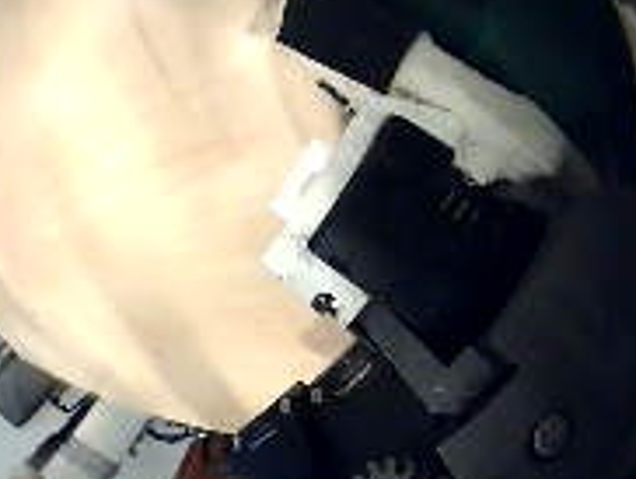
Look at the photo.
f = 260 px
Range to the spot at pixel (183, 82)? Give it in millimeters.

60 mm

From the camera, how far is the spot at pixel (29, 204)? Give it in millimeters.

86 mm

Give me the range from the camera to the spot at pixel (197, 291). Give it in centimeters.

10.6 cm

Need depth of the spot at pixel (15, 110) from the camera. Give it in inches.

2.2 in

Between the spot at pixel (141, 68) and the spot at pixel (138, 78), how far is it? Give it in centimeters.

0.4 cm

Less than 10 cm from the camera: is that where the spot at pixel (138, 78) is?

yep

